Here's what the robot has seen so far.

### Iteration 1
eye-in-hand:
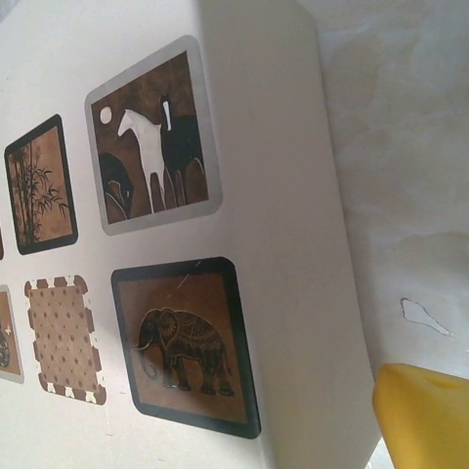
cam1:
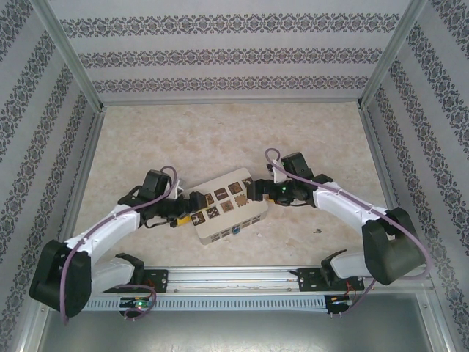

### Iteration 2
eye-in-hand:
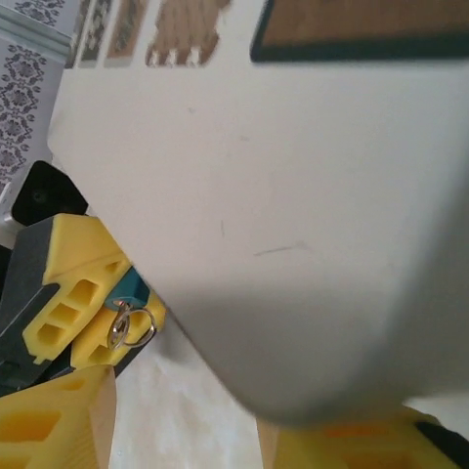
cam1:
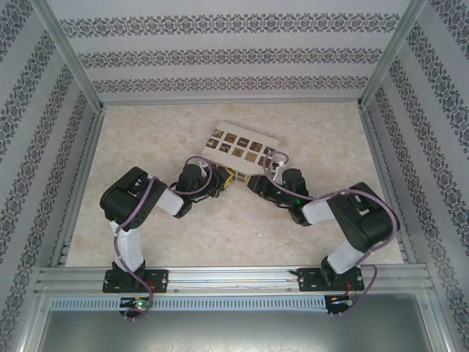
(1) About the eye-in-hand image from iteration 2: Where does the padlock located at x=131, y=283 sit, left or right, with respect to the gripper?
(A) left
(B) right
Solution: A
